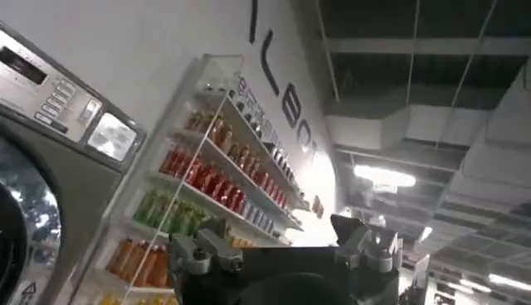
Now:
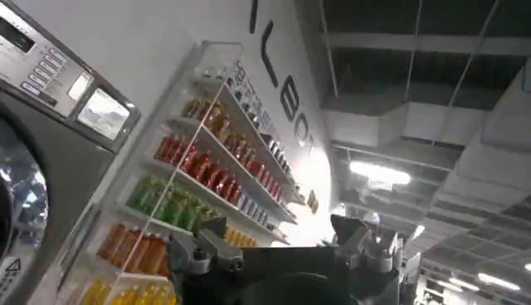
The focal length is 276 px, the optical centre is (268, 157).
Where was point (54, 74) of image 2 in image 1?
[65, 103]
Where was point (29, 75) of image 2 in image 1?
[42, 106]
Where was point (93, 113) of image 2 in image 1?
[102, 137]
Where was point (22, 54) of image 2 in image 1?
[36, 86]
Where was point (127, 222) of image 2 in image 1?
[135, 236]
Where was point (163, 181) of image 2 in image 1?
[169, 193]
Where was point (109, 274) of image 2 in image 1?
[118, 289]
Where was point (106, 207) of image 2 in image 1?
[113, 222]
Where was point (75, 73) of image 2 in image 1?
[85, 100]
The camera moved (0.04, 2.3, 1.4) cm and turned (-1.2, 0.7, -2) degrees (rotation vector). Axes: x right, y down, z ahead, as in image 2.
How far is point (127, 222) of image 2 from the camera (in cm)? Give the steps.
Match in image 1: (135, 236)
Lens distortion: small
Corrected for the turn = (135, 236) rotated by (1.2, -0.7, 2) degrees = (129, 226)
Disparity in y = 226 − 222 = 4 px, too small to triangulate
Estimated depth ≈ 146.7 cm
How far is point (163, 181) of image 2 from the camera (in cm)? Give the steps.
Match in image 1: (169, 193)
Lens distortion: small
Corrected for the turn = (169, 193) rotated by (1.2, -0.7, 2) degrees = (164, 184)
Disparity in y = 184 − 181 = 3 px, too small to triangulate
Estimated depth ≈ 155.5 cm
